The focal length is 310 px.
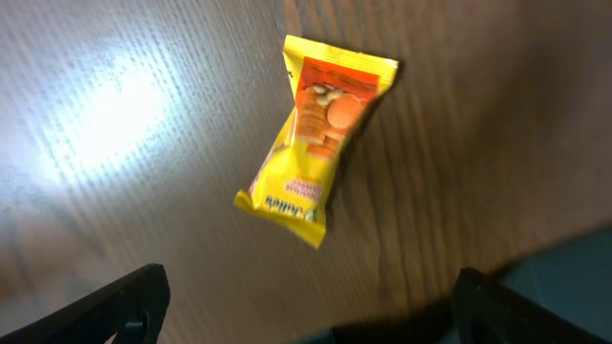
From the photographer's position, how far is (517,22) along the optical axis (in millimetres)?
191

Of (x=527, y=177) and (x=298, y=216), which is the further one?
(x=527, y=177)

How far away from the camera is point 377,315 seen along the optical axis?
0.256 metres

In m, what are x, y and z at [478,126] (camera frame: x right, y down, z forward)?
(0.116, -0.031, 0.210)

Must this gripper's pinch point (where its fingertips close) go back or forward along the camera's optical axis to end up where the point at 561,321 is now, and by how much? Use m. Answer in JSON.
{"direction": "back", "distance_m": 0.033}

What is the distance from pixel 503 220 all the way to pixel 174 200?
0.243 meters

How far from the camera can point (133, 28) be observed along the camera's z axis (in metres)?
0.186

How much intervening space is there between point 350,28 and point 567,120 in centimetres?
16.2

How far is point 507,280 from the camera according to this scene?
0.239 metres

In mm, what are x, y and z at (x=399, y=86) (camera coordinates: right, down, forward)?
(59, -56, 201)

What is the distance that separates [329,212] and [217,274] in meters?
0.100

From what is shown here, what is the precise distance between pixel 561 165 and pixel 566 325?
0.685 feet

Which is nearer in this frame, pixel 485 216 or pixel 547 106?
pixel 547 106

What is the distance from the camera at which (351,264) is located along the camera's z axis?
240 millimetres

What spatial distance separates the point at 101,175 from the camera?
0.214m

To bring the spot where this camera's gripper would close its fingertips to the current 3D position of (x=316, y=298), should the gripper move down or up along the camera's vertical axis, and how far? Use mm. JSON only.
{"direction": "down", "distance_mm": 68}

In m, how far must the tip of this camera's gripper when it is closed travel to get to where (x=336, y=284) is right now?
0.162

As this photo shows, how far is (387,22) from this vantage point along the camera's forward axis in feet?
0.619

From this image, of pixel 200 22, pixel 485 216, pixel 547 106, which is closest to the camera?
pixel 200 22

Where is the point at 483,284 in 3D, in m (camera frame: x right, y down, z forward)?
(0.045, 0.029, 0.080)

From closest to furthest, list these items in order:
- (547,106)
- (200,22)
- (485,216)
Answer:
(200,22), (547,106), (485,216)

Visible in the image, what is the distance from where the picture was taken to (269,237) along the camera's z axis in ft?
0.760

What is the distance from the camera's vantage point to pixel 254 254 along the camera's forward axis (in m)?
0.236

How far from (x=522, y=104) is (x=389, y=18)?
107mm

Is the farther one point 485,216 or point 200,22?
point 485,216

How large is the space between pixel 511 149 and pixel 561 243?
0.092m

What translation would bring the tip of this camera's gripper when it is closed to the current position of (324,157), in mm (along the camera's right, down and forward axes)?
(10, -43, 86)
